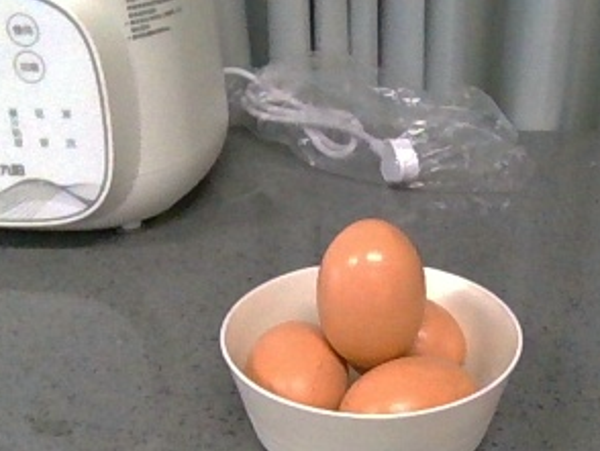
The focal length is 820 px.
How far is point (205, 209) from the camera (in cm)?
55.9
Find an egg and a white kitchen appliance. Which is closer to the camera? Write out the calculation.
Egg: pixel (370, 272), depth ≈ 30.3 cm
White kitchen appliance: pixel (29, 19), depth ≈ 42.0 cm
Depths: 30.3 < 42.0
Closer to the camera: egg
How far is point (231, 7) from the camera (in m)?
0.675
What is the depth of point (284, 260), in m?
0.488
